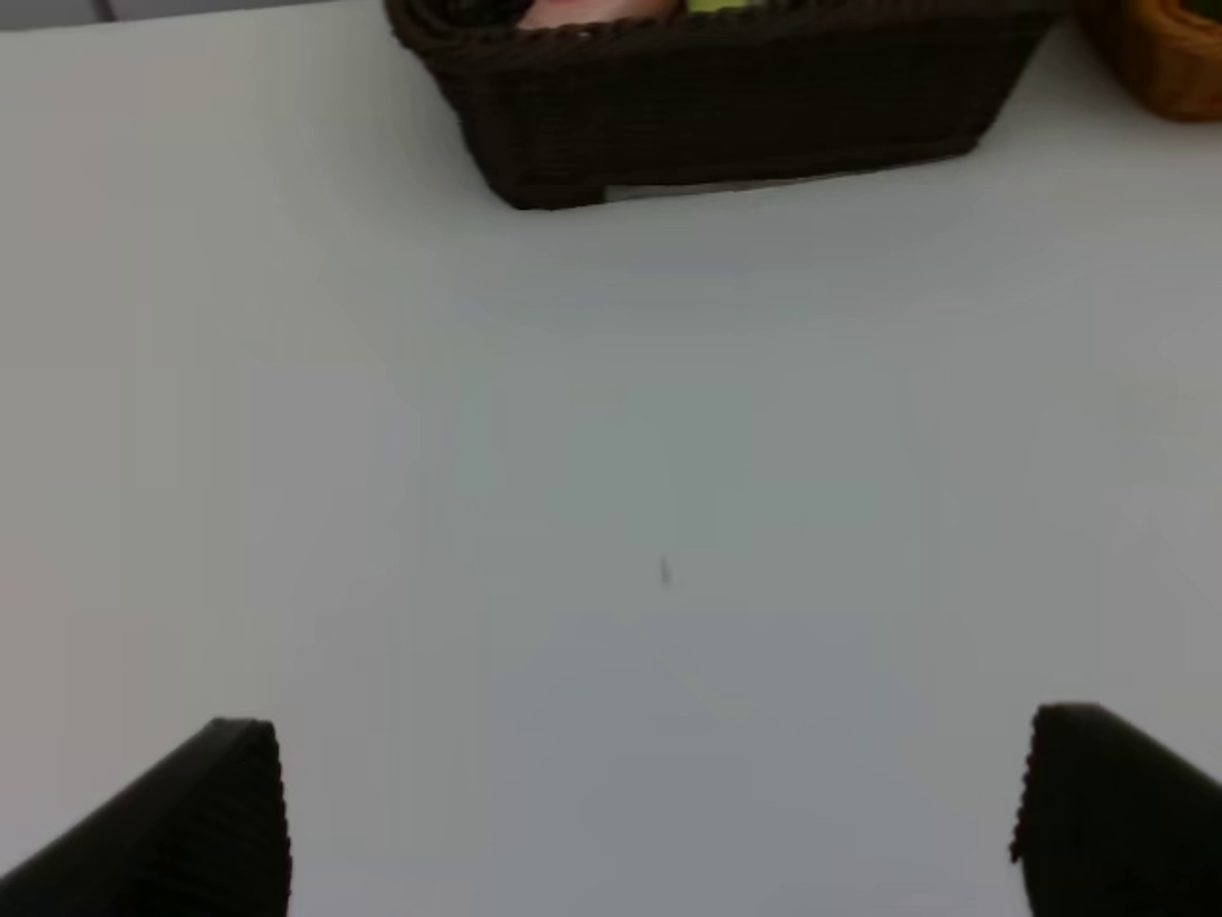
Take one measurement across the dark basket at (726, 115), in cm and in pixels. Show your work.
True size ≈ 24.4 cm
Edge pixels: (449, 105), (1003, 105)
Size in the image = 1003 − 449 = 554 px
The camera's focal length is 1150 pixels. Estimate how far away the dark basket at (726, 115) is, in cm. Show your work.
Depth = focal length × true size / size in the image = 1150 × 24.4 / 554 = 50.6 cm
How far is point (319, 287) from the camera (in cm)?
49.8
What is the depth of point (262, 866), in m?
0.114
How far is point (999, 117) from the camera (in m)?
0.569
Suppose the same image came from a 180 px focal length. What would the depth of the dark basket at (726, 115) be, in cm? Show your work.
Depth = focal length × true size / size in the image = 180 × 24.4 / 554 = 7.9 cm
